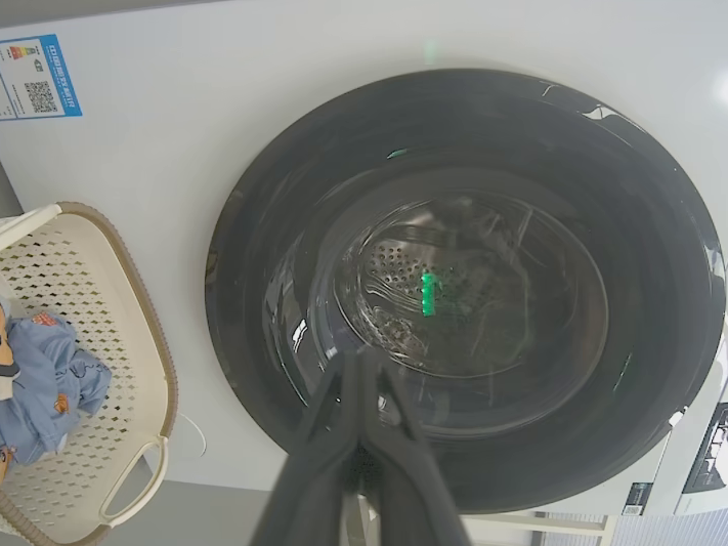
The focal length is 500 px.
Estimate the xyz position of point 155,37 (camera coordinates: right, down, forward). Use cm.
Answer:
(-16.3, -18.4, 39.8)

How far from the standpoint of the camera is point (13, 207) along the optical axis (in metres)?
0.519

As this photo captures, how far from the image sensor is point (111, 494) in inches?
19.19

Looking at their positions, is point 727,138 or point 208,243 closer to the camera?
point 727,138

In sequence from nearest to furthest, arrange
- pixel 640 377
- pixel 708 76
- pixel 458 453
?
pixel 708 76, pixel 640 377, pixel 458 453

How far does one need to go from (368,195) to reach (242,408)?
32.1 cm

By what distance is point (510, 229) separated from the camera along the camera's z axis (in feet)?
1.585

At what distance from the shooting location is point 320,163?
40.5cm

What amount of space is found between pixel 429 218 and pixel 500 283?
10.2cm

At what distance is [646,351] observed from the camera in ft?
1.474

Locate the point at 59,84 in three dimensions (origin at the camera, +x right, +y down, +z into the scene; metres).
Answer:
(-0.256, -0.159, 0.428)

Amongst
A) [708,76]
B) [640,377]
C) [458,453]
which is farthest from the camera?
[458,453]

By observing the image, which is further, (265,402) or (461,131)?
(265,402)

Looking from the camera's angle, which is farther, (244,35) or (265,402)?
(265,402)

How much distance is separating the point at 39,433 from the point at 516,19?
53.1cm

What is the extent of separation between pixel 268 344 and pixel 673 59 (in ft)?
1.359

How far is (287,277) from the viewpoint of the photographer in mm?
476

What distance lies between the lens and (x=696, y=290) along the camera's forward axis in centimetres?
40.3

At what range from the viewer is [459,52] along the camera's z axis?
37.8cm

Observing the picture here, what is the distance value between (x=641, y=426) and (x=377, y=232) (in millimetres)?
312

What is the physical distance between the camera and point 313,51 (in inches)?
15.36

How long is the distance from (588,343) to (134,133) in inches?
17.99

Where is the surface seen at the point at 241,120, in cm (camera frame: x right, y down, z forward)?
(-10.1, -12.6, 42.2)
